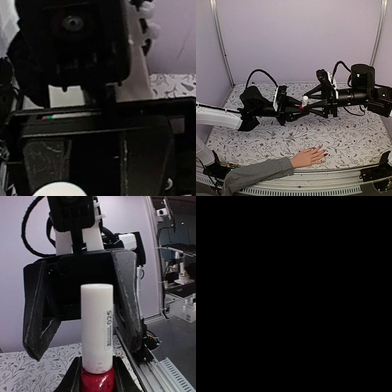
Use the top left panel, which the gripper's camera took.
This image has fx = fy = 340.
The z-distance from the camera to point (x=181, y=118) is 16 cm.
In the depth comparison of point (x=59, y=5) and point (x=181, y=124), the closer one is point (x=59, y=5).
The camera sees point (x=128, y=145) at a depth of 14 cm.
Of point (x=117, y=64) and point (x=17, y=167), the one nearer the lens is point (x=117, y=64).
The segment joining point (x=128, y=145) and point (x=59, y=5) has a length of 6 cm.
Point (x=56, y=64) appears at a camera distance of 12 cm.
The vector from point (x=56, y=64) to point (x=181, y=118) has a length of 7 cm.
